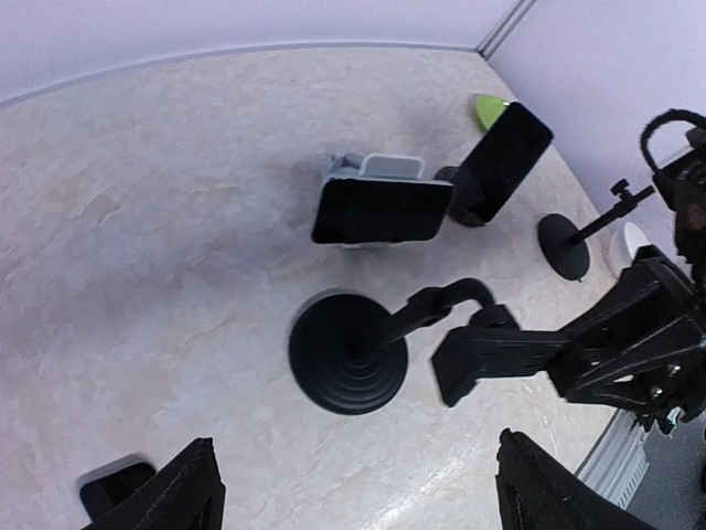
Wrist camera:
Tell me how far into the scene point x=198, y=229 sits, measured from the camera. Use cm.
approximately 34.6 cm
What is the distance between the camera and point x=158, y=377 (cm)?
approximately 28.0 cm
As seen in the photo, which lies farther from the camera: point x=320, y=327 or point x=670, y=207?
point x=320, y=327
In this image, is point x=366, y=447 over 20 cm away from the camera? Answer yes or no.
yes
For point x=309, y=310 and point x=532, y=458, how much farther from the camera is the first (cm)?
approximately 27.0 cm
